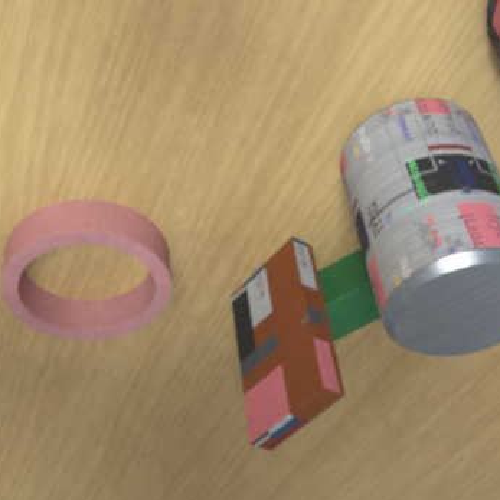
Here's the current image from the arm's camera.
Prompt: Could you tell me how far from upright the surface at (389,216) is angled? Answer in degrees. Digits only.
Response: 0

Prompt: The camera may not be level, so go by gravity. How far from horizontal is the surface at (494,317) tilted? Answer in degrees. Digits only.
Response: 0

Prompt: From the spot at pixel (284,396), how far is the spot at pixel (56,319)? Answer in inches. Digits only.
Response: 5.7

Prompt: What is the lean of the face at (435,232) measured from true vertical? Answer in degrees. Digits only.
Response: 0

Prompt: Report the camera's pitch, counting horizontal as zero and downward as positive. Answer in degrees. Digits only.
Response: 42

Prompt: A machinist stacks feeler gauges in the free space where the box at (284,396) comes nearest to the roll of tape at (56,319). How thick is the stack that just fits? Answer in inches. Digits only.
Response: 1.8

